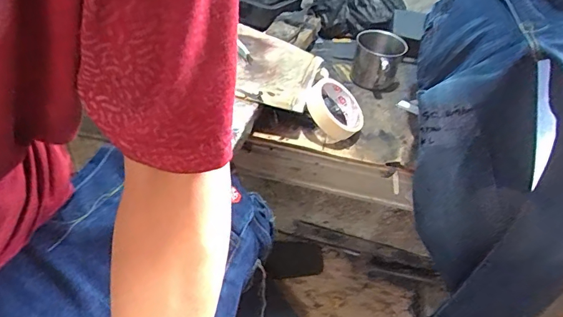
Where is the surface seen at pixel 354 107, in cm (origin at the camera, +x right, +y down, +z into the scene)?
(11.0, -7.7, 66.6)

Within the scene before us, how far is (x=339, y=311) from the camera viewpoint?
138.7 centimetres

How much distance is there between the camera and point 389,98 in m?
0.729

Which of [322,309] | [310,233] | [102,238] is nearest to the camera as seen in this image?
[102,238]

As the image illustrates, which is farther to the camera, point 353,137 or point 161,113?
point 353,137

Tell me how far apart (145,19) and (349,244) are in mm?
1324

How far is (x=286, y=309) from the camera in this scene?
129.5 centimetres

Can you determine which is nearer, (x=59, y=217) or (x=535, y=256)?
(x=59, y=217)

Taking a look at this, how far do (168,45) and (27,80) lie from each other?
0.309 ft

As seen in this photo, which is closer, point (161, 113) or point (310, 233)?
point (161, 113)

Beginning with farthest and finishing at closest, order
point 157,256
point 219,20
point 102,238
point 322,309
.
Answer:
1. point 322,309
2. point 102,238
3. point 157,256
4. point 219,20

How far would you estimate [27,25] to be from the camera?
0.763ft

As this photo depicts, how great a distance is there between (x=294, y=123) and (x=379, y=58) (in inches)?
7.55

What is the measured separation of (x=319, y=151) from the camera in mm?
624

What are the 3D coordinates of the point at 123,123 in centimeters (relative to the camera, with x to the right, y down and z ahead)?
(-10.2, -2.3, 28.5)

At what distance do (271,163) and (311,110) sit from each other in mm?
115

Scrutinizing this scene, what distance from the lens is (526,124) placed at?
51.6cm

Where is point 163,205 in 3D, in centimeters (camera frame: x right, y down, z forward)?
(-7.9, 3.2, 29.5)

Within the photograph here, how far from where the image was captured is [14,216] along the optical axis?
39.1 centimetres

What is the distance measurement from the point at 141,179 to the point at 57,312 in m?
0.162

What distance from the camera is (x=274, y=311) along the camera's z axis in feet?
4.173

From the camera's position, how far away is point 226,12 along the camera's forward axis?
0.803 feet

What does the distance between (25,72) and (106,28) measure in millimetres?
66
